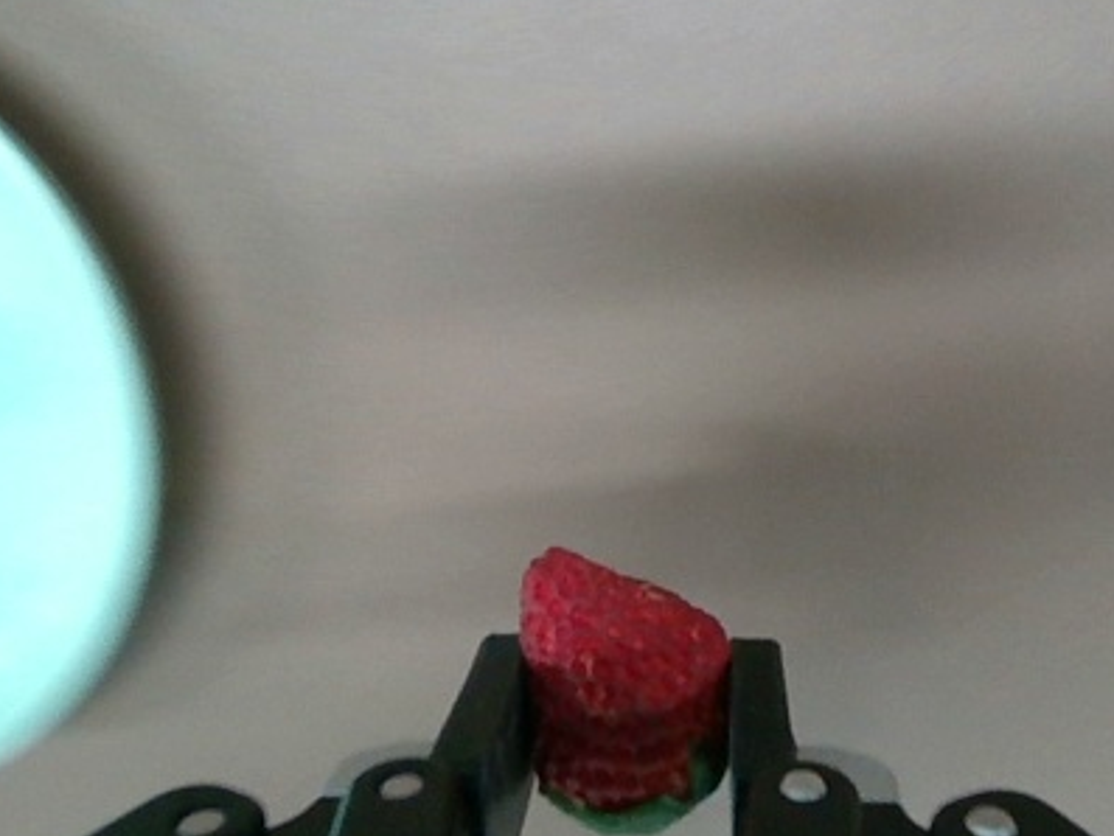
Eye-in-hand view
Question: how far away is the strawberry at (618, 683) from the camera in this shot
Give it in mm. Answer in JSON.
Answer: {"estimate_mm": 137}

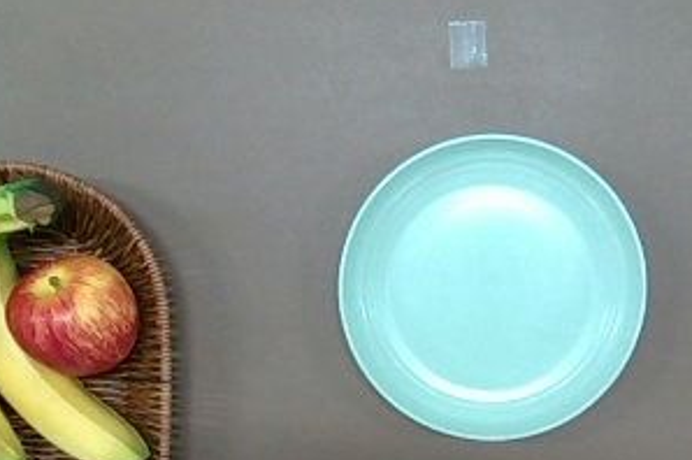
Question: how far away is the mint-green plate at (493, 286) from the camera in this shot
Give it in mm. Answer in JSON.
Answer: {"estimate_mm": 598}

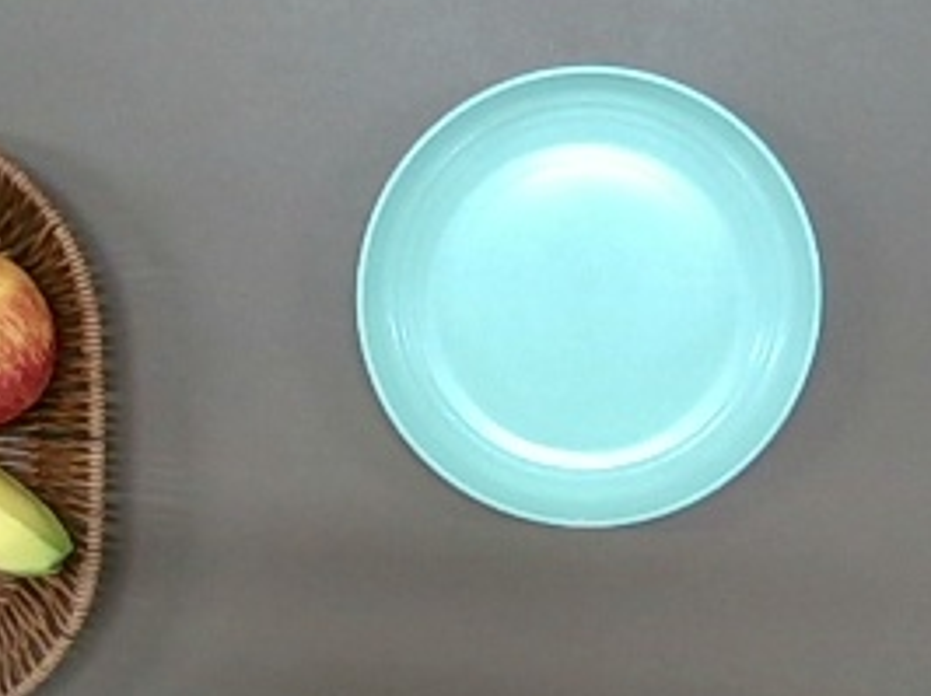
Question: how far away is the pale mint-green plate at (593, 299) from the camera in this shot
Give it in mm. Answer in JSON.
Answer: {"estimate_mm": 599}

